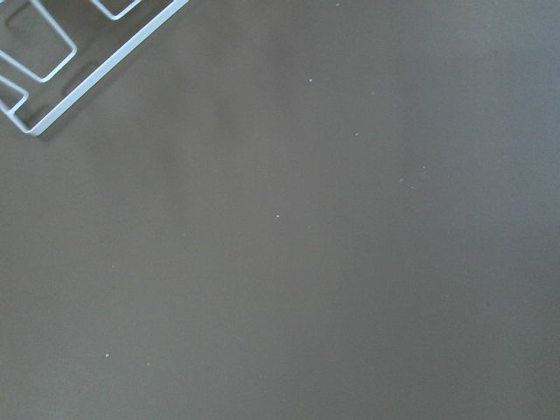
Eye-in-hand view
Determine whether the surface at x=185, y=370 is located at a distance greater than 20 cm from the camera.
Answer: Yes.
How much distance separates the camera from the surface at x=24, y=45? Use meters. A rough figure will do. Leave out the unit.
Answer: 0.36
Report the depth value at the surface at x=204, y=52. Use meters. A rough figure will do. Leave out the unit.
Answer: 0.37
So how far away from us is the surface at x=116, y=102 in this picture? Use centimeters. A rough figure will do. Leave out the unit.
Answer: 37
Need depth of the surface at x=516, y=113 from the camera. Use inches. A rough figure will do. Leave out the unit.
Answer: 15
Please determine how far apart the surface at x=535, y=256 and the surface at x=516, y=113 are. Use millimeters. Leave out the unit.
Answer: 139
